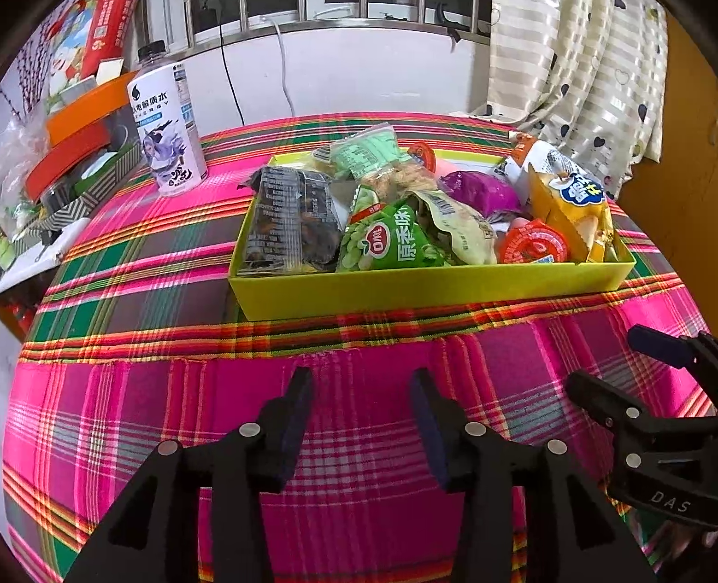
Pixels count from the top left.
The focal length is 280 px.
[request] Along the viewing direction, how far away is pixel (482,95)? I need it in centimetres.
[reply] roughly 57.9 centimetres
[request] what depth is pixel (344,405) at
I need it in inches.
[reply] roughly 4.6 inches
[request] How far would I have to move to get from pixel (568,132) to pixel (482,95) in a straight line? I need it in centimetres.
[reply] roughly 29.5 centimetres
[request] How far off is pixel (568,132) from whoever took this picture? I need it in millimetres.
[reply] roughly 570 millimetres
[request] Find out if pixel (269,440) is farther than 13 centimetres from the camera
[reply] no
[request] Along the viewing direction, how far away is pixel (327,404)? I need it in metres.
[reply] roughly 0.118 metres
